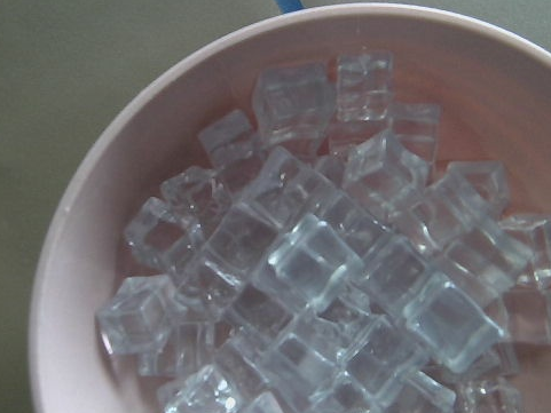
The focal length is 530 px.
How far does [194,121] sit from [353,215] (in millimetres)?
67

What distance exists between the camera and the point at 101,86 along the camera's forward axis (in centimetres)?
24.8

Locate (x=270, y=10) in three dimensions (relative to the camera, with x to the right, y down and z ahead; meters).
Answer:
(-0.002, -0.095, 0.254)

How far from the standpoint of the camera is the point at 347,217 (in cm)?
19.3

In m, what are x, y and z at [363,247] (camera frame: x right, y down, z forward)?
(0.032, 0.015, 0.194)

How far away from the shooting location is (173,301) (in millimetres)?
196

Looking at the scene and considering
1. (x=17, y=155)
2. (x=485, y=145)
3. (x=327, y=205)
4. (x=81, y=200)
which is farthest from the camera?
(x=17, y=155)

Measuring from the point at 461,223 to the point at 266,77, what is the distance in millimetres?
89

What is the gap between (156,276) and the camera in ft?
0.660

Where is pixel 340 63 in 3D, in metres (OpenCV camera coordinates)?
(0.022, -0.049, 0.183)

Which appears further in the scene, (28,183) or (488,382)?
(28,183)

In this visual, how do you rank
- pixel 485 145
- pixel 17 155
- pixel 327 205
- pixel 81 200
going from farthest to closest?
1. pixel 17 155
2. pixel 485 145
3. pixel 327 205
4. pixel 81 200

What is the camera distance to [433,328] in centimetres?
17.1

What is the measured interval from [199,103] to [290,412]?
11.7cm

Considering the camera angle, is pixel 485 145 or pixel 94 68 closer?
pixel 485 145

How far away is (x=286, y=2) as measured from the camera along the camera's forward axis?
0.835 feet

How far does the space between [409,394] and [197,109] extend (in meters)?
0.131

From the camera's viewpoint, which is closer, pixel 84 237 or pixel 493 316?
pixel 84 237

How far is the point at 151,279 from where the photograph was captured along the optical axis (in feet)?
0.656

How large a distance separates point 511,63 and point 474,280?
3.11 inches

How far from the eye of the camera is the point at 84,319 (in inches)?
7.09

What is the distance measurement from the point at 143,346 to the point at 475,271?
4.92 inches

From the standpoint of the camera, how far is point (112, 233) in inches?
7.43
